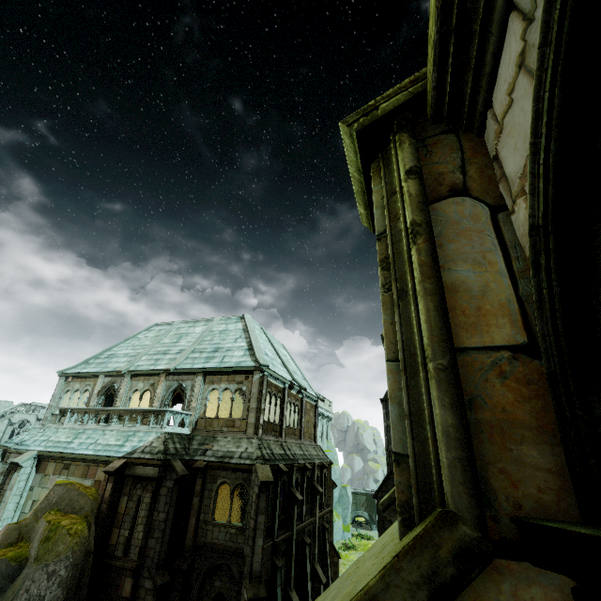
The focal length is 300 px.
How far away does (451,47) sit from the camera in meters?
1.47

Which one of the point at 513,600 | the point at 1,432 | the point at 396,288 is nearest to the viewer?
the point at 513,600

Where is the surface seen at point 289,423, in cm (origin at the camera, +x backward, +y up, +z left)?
(-2311, -950, 83)

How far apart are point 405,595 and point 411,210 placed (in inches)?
59.1

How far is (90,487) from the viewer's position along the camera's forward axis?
48.6 ft

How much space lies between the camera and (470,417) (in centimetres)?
112

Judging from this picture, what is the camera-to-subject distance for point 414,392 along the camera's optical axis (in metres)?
1.29

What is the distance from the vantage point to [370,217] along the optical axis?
249 centimetres

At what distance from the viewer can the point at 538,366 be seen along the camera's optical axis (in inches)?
44.2

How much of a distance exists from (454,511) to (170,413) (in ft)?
65.0

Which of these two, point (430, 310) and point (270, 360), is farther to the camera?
point (270, 360)

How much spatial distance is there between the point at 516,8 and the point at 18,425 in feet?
209

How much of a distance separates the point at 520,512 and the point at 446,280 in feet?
2.88

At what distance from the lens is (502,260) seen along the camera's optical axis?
1.34m

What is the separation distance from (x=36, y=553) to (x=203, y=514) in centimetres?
677

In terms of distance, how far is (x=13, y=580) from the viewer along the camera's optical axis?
1113 cm

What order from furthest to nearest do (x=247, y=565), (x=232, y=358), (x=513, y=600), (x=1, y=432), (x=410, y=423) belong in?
1. (x=1, y=432)
2. (x=232, y=358)
3. (x=247, y=565)
4. (x=410, y=423)
5. (x=513, y=600)

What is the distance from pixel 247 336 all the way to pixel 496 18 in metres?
23.1

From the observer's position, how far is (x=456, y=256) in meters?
1.42

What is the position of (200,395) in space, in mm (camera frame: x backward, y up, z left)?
(-20031, -6354, 6667)

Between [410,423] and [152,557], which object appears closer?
[410,423]

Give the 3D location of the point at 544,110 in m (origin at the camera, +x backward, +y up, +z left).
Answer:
(-0.91, 0.58, -0.74)

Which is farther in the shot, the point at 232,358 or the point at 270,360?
the point at 270,360
